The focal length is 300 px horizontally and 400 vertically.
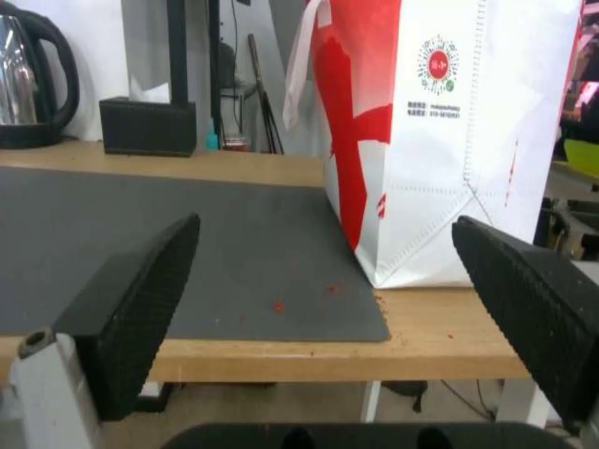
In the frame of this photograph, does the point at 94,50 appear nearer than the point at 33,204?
No

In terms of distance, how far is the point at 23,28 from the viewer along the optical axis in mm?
686

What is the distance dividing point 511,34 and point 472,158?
0.098 m

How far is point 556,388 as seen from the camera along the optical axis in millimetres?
76

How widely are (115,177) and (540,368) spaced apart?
2.261 ft

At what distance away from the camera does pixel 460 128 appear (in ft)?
1.046

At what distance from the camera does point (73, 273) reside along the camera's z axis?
13.15 inches

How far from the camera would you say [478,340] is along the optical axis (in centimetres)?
29.4

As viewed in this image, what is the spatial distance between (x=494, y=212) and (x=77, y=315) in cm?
38.0

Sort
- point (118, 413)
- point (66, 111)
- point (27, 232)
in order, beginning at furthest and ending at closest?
point (66, 111) > point (27, 232) > point (118, 413)

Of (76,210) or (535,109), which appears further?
(76,210)

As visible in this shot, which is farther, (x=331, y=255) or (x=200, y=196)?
(x=200, y=196)

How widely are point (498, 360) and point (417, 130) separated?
182mm

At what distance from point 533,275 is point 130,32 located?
3.171ft

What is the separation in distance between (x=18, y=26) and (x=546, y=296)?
976 millimetres

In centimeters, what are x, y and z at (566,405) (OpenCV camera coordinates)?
(6.5, 3.3, 7.3)

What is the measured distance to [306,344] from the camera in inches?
10.83

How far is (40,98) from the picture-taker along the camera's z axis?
72.6cm

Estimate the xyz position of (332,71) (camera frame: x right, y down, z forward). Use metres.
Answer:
(0.038, -0.134, 0.357)

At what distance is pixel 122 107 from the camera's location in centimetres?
72.2

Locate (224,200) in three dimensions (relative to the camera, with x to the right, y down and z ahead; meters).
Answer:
(-0.136, -0.032, 0.552)

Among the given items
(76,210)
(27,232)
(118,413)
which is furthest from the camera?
(76,210)

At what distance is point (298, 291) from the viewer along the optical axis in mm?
341
